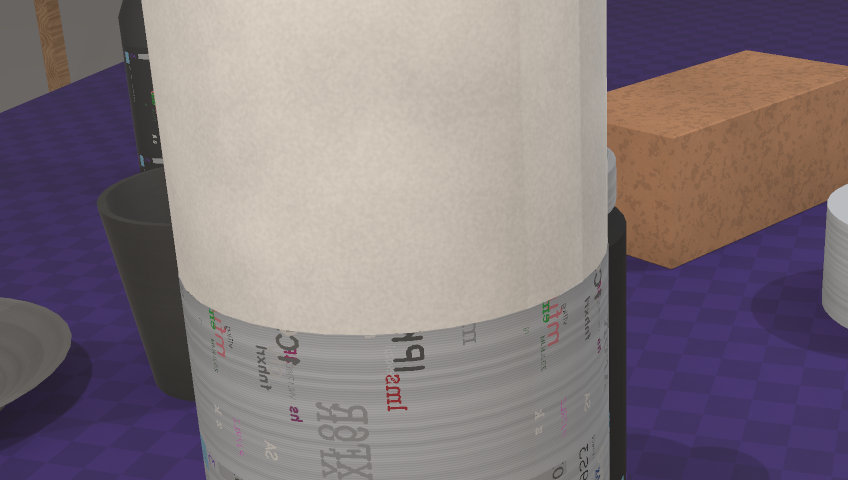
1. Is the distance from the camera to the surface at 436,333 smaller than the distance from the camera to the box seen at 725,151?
Yes
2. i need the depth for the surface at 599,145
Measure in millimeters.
238
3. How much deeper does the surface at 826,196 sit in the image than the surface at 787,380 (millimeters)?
193
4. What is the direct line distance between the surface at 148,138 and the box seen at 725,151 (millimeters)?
352
